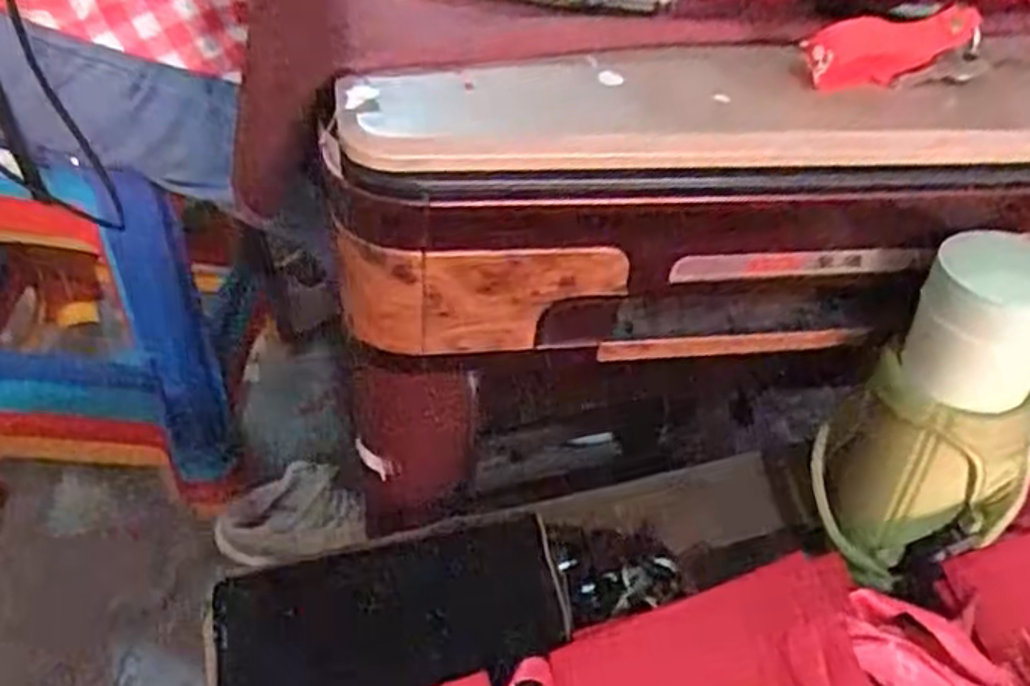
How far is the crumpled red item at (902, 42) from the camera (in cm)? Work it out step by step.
Edge pixels: (803, 57), (979, 36)
Actual size: about 9.0 cm
Size in the image = sqrt((979 - 803)^2 + (57 - 36)^2) = 177 px
Focal length: about 920 px
Distance = focal length * actual size / size in the image = 920 * 9.0 / 177 = 46.8 cm
